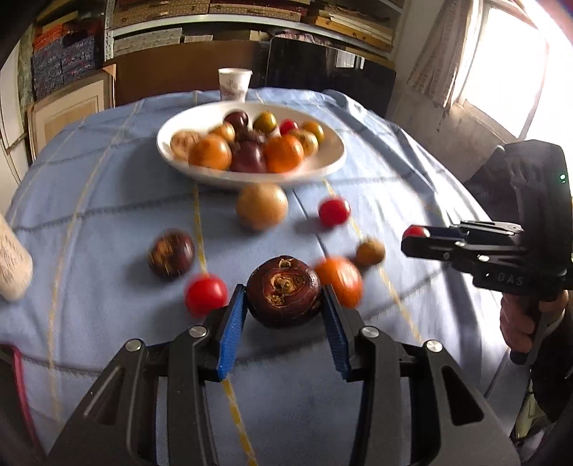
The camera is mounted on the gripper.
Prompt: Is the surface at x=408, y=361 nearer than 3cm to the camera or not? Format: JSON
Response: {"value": false}

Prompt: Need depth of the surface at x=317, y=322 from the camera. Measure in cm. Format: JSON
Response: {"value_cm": 15.6}

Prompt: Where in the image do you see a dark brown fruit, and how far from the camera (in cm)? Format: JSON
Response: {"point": [282, 291], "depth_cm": 11.1}

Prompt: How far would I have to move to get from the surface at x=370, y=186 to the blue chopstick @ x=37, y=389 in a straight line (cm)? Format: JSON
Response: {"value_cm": null}

